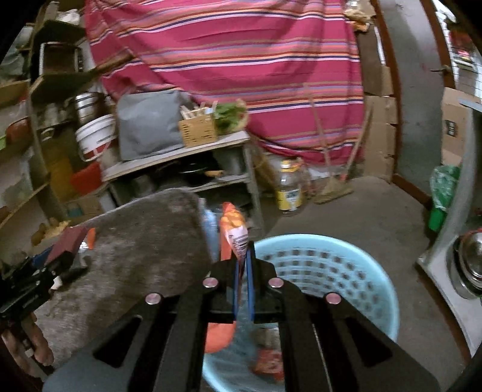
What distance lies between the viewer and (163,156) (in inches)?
31.31

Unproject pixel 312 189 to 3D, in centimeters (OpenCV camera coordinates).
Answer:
(50.5, -6.1, 126.4)

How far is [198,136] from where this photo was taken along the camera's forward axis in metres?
0.782

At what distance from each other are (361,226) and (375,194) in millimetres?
411

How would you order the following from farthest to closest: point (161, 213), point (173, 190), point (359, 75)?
point (359, 75), point (173, 190), point (161, 213)

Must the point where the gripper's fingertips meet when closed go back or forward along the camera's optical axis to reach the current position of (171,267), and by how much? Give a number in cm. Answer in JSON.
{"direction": "forward", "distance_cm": 14.0}

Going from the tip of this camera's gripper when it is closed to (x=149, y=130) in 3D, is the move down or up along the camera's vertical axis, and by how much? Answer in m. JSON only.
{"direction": "up", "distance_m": 0.370}

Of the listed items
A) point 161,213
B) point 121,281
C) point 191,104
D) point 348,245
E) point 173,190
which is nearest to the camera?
point 348,245

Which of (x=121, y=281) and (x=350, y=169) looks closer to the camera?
(x=121, y=281)

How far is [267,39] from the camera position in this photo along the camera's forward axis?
0.844 meters

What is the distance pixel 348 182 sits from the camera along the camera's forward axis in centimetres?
130.1

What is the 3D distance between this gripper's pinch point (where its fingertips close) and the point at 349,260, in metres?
0.199

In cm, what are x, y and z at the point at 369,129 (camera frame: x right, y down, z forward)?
(103.8, -56.1, 117.0)

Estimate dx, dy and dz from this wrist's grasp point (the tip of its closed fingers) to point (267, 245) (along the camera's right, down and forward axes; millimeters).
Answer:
(39, 37, 147)

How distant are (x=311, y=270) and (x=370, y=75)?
1534mm

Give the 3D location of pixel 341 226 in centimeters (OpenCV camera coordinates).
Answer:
(57.6, 16.2, 95.6)

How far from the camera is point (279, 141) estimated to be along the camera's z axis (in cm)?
120.2

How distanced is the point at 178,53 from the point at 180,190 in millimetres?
931

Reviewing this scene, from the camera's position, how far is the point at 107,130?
867 mm

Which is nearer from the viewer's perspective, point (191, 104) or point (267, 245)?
point (267, 245)

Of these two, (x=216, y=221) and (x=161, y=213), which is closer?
(x=161, y=213)

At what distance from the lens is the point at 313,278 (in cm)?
29.5

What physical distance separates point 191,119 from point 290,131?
702mm

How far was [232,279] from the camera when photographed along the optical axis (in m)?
0.084

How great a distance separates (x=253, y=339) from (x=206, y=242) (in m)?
0.244

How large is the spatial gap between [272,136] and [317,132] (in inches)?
13.25

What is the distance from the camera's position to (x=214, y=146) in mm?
762
